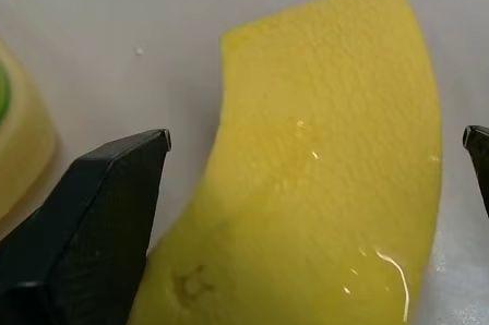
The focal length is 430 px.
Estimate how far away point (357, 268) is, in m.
0.085
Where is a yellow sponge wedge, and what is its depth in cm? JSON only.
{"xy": [291, 261], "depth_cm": 8.3}
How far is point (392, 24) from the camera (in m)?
0.111
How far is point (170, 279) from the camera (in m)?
0.078
